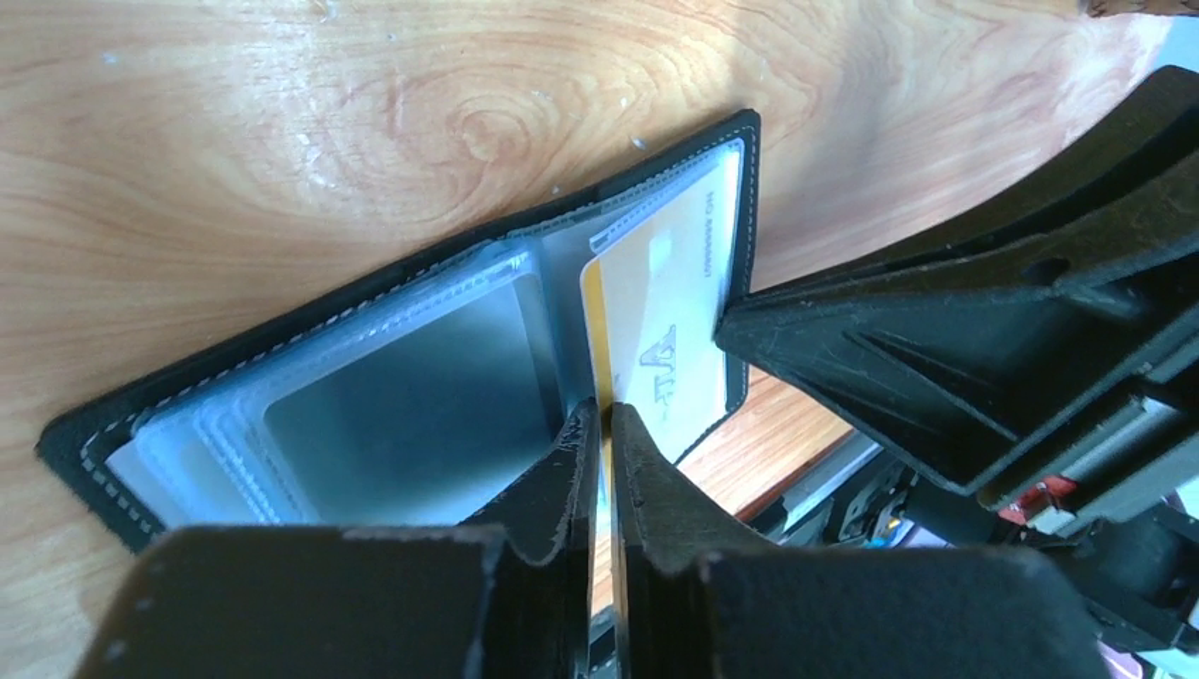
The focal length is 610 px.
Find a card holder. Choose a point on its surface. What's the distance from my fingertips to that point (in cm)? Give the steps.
Where the fingertips would meet: pixel (604, 417), depth ~ 14.9 cm
Card holder: pixel (364, 416), depth ~ 11.2 cm
Forward = object depth - fingertip depth = 11.2 - 14.9 = -3.7 cm
Right of the fingertips ~ -4.4 cm
Down from the fingertips ~ -0.4 cm
Distance = sqrt(forward**2 + right**2 + down**2) = sqrt((-3.7)**2 + (-4.4)**2 + (-0.4)**2) = 5.8 cm
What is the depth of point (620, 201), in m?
0.132
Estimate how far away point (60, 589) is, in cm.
9.6
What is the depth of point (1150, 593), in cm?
29.7
